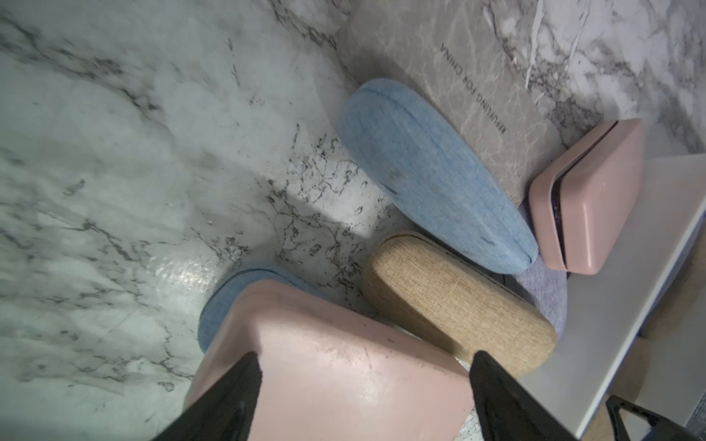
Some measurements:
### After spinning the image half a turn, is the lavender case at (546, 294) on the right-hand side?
no

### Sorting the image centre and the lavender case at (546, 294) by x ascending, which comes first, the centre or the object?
the centre

